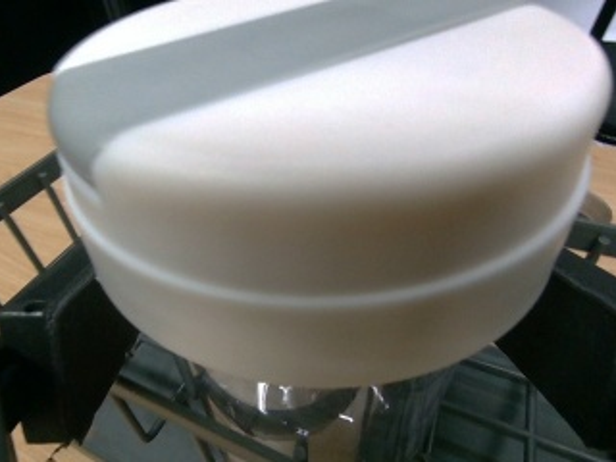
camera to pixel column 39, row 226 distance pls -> I'd say 27.3 cm.
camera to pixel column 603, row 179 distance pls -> I'd say 30.3 cm.
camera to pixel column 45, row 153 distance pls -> I'd say 34.6 cm.
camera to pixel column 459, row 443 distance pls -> I'd say 17.2 cm.
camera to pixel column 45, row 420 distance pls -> I'd say 6.2 cm.
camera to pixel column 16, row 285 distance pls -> I'd say 23.4 cm.
